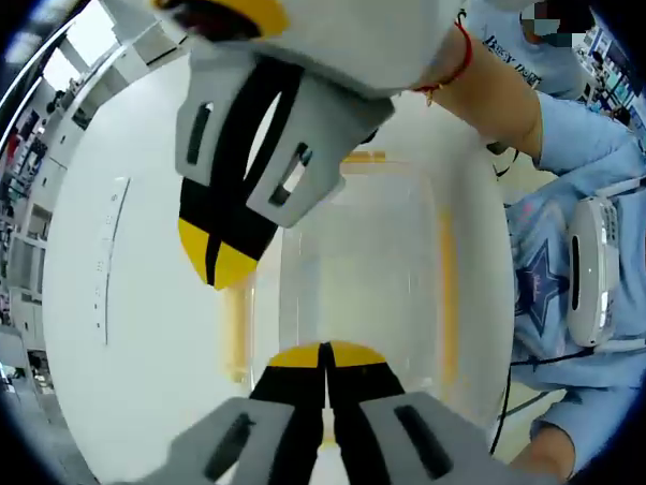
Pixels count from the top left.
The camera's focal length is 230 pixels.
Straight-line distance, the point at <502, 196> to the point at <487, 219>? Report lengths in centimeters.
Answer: 6.3cm.
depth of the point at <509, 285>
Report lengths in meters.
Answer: 0.186m.
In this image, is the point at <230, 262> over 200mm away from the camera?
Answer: No.
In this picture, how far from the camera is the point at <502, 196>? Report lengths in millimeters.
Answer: 225mm.
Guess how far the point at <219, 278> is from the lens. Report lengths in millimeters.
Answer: 118mm.
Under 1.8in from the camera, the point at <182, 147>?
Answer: No.
